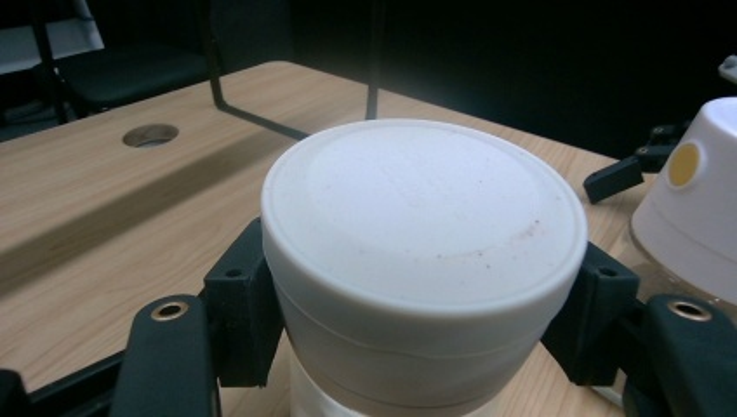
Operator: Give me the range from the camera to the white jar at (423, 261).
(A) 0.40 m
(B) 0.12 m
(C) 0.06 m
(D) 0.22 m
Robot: (C)
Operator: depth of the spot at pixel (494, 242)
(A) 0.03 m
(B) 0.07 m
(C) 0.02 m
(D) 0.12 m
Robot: (B)
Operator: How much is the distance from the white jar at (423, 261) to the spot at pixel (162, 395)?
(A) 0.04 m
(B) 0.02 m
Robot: (A)
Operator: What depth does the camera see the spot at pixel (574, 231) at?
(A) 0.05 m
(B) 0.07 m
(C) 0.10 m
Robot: (B)
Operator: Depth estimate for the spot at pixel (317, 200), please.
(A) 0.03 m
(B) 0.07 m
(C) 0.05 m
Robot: (B)
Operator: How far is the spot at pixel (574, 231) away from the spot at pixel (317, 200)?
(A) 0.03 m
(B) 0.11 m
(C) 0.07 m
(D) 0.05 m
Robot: (D)
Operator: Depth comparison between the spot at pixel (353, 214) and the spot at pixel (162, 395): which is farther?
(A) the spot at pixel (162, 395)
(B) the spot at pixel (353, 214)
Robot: (B)
